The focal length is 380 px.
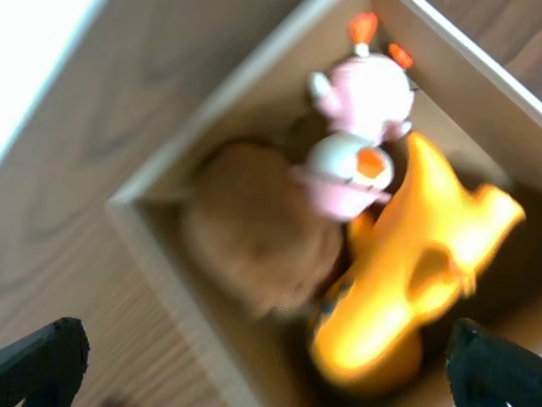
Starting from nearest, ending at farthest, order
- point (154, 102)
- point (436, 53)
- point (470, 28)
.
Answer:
point (436, 53), point (470, 28), point (154, 102)

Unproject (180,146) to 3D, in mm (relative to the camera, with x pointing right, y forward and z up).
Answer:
(-52, 215, 32)

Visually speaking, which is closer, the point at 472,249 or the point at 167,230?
the point at 472,249

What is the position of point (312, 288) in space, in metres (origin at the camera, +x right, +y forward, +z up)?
(0.025, 0.231, -0.051)

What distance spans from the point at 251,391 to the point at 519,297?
0.552ft

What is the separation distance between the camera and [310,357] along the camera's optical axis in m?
0.265

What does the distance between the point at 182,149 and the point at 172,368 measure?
0.198m

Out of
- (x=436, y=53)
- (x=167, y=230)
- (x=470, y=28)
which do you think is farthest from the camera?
(x=470, y=28)

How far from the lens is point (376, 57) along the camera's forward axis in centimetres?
23.3

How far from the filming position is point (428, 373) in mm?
217

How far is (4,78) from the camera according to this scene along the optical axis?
351 millimetres

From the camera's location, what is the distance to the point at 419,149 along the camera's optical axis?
0.199 metres

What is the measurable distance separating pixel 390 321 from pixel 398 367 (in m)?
0.036

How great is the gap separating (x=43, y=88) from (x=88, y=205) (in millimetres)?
138

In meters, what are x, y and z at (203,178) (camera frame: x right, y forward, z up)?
(-0.042, 0.234, 0.016)

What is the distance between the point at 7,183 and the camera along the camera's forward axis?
393 millimetres

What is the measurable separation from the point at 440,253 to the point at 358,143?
7.5 centimetres

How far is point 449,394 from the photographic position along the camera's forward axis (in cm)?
18.4

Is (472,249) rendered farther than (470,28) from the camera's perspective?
No

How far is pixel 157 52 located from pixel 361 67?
0.197 m

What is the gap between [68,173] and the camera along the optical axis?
0.364m

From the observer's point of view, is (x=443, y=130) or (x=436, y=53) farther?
(x=443, y=130)

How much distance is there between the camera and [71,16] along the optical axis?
0.357 m
